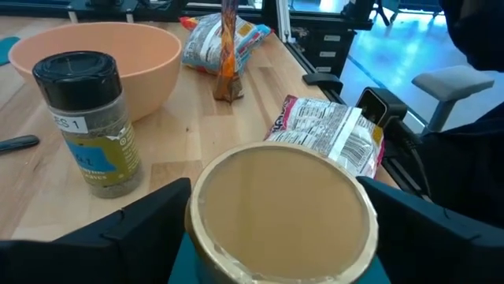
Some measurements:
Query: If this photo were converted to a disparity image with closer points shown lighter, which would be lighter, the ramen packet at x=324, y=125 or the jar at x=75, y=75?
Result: The jar.
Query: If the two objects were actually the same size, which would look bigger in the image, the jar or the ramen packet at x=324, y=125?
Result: The jar.
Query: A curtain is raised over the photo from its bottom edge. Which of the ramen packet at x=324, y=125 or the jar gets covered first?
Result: The ramen packet.
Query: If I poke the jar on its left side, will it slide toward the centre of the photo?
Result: Yes.
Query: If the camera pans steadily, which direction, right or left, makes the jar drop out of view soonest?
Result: Right.
